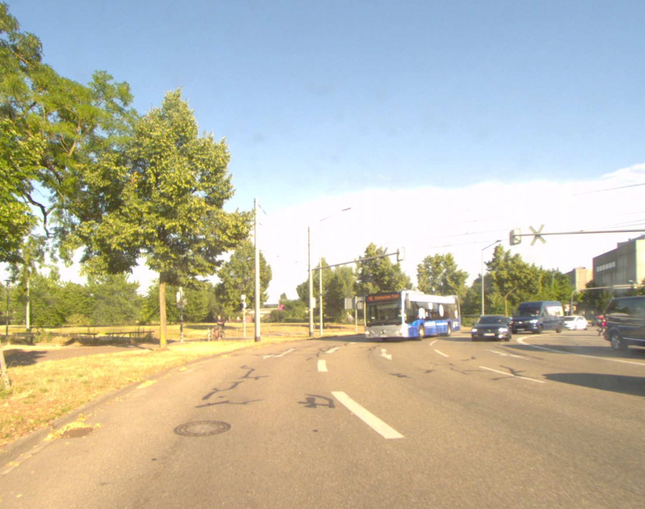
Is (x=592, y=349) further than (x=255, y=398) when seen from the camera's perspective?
Yes

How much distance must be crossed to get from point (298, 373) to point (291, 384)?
80.1 inches

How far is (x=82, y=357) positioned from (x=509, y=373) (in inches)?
600

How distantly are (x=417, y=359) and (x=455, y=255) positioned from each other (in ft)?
118

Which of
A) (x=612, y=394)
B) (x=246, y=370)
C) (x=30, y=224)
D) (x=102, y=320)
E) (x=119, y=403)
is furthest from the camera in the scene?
(x=102, y=320)

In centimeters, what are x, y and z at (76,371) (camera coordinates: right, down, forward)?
(-749, 348, 1083)

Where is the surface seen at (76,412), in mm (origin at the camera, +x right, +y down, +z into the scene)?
(-4104, 2600, 5846)

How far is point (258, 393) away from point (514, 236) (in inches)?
871

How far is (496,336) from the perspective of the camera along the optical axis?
22.7 m

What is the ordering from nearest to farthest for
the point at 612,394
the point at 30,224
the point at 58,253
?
the point at 30,224 → the point at 612,394 → the point at 58,253

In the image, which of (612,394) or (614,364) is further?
(614,364)

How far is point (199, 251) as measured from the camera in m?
18.4

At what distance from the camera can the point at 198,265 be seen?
17.2 metres

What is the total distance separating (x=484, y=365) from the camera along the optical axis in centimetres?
1320

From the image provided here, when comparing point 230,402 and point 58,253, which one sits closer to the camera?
point 230,402

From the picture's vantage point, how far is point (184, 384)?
368 inches

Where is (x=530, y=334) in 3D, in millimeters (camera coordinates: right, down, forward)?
(15572, 6227, 32336)

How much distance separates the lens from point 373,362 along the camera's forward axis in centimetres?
1443

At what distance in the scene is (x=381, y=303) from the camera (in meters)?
24.2

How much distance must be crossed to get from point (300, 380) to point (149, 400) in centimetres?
392

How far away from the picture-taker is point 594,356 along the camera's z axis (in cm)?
1597

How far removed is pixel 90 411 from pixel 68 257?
541 inches

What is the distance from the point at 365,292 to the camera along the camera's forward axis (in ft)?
137
